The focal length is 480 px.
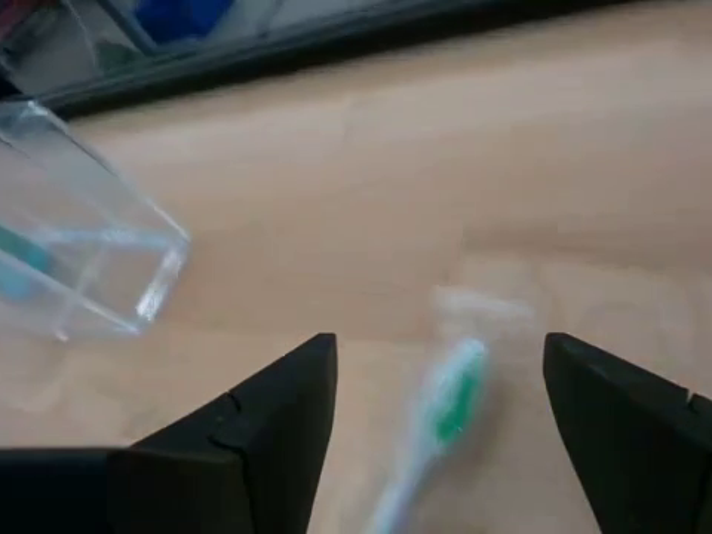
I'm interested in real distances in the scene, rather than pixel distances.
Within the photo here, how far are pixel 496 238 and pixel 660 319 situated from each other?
0.187 feet

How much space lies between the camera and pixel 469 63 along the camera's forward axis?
22.2cm

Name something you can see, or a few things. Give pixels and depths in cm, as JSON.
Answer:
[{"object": "green-headed toothbrush", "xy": [439, 416], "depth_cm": 13.2}]

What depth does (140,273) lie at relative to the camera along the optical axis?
24.4 cm

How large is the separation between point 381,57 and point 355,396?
7.27 inches

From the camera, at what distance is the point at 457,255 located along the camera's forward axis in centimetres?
16.5

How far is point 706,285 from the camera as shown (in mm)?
122

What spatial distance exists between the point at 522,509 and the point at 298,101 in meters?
0.228

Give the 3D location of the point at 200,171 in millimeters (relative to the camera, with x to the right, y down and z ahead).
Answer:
(-85, -53, 275)

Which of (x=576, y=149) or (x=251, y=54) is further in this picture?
(x=251, y=54)

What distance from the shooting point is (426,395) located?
0.138 meters

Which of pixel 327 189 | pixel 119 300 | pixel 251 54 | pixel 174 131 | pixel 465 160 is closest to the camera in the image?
pixel 465 160

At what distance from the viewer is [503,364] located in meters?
0.137

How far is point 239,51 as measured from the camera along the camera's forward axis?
299mm

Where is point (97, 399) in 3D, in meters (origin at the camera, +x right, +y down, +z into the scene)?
(-0.107, 0.055, 0.207)

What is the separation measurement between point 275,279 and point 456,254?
0.076m

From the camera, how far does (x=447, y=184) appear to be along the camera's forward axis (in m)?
0.186

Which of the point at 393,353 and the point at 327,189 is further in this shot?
the point at 327,189
